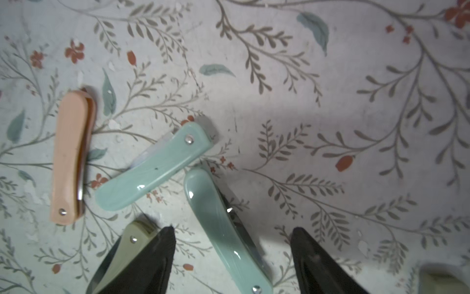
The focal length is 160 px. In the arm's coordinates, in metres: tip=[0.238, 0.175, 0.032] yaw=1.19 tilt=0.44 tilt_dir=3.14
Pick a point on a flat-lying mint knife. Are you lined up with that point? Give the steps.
Flat-lying mint knife: at (221, 224)
Going straight down, the gripper lands at: (239, 218)
Offset right in the picture ≈ -0.011 m
Offset up in the picture ≈ 0.000 m
Picture right, in the arm's axes = (cos(yaw), sin(yaw)) = (cos(1.19), sin(1.19)) = (0.372, 0.928)
Picture up, in the arm's axes = (-sin(yaw), cos(yaw)) = (-0.928, 0.372)
Move = offset right · picture right + offset up · picture up = -0.011 · (0.372, 0.928) + 0.000 · (-0.928, 0.372) = (-0.004, -0.010) m
Goal = tip + move = (0.238, 0.175) + (-0.004, -0.010) = (0.234, 0.165) m
Distance to move = √((-0.004)² + (-0.010)²) = 0.011 m
Lined up (within 0.02 m)? 0.011 < 0.02, so yes
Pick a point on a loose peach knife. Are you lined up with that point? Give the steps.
Loose peach knife: at (69, 157)
Going straight down, the gripper lands at: (239, 218)
Offset right in the picture ≈ -0.127 m
Offset up in the picture ≈ 0.038 m
Picture right, in the arm's axes = (cos(yaw), sin(yaw)) = (cos(1.19), sin(1.19)) = (0.372, 0.928)
Picture up, in the arm's axes = (-sin(yaw), cos(yaw)) = (-0.928, 0.372)
Move = offset right · picture right + offset up · picture up = -0.127 · (0.372, 0.928) + 0.038 · (-0.928, 0.372) = (-0.083, -0.104) m
Goal = tip + move = (0.238, 0.175) + (-0.083, -0.104) = (0.155, 0.071) m
Distance to move = √((-0.083)² + (-0.104)²) = 0.133 m
Lined up (within 0.02 m)? 0.133 ≥ 0.02, so no
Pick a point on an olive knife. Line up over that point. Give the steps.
Olive knife: at (130, 244)
Going straight down, the gripper lands at: (239, 218)
Offset right in the picture ≈ -0.082 m
Offset up in the picture ≈ -0.022 m
Picture right, in the arm's axes = (cos(yaw), sin(yaw)) = (cos(1.19), sin(1.19)) = (0.372, 0.928)
Picture up, in the arm's axes = (-sin(yaw), cos(yaw)) = (-0.928, 0.372)
Move = offset right · picture right + offset up · picture up = -0.082 · (0.372, 0.928) + (-0.022) · (-0.928, 0.372) = (-0.010, -0.084) m
Goal = tip + move = (0.238, 0.175) + (-0.010, -0.084) = (0.228, 0.091) m
Distance to move = √((-0.010)² + (-0.084)²) = 0.085 m
Already lined up (within 0.02 m)? 0.085 ≥ 0.02, so no
